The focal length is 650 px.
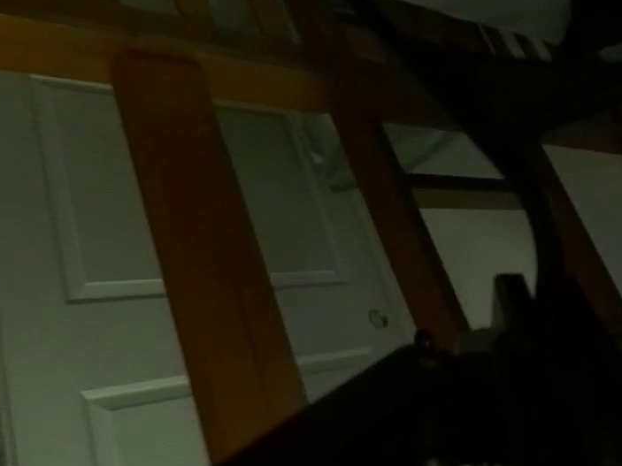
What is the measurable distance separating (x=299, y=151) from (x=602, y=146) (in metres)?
0.932

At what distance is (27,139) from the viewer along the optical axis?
1.502 metres

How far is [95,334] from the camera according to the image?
1308mm

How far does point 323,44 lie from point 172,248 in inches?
15.63

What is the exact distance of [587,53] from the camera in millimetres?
1125

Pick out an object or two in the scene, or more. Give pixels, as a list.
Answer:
- clothing hanger [503,103]

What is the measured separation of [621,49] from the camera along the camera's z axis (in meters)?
1.144

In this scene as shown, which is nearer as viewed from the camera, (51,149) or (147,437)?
(147,437)

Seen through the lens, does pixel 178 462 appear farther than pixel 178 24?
Yes

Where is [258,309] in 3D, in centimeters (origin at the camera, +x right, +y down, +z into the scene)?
(-4.0, 6.2, 53.4)

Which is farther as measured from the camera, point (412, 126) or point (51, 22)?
point (412, 126)

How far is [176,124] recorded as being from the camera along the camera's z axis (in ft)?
2.007

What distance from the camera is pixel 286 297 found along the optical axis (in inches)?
62.45

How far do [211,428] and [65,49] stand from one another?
379mm

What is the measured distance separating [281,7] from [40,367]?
795 millimetres

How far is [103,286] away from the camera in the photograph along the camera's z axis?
1.373 m

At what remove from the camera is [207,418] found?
0.486m

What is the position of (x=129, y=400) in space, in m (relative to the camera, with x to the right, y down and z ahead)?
(-0.327, 0.309, 1.258)
